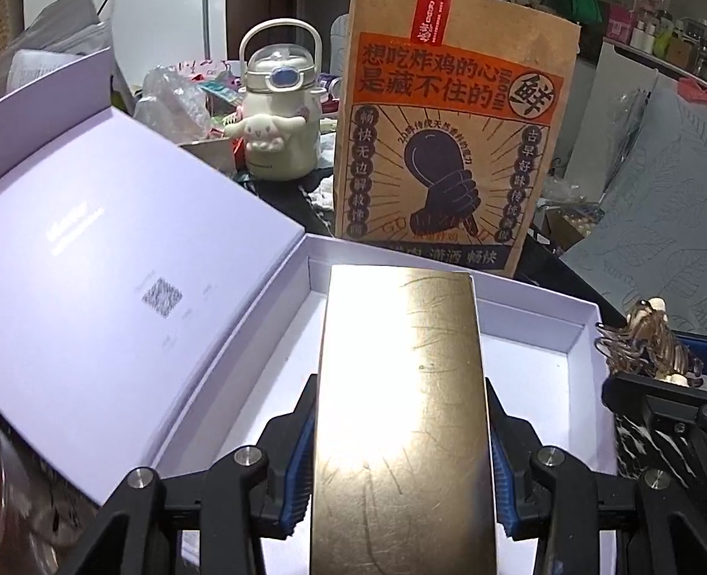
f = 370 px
Depth to pixel x=321, y=284, please. Round it. Answer: Looks like 29 cm.
Can you estimate how far pixel x=260, y=152 is from pixel x=355, y=342? Round it. Answer: Around 35 cm.
What is the true 3D distance from pixel x=321, y=284 to pixel x=692, y=325? Round it. Answer: I'd say 74 cm.
Camera distance of pixel x=165, y=114? Round it. Answer: 31 cm.
What's the range from the camera to pixel x=692, y=325? Round it. Answer: Estimated at 51 cm.
Is pixel x=160, y=128 more distant from the camera than 80 cm? Reply YES or NO. Answer: NO
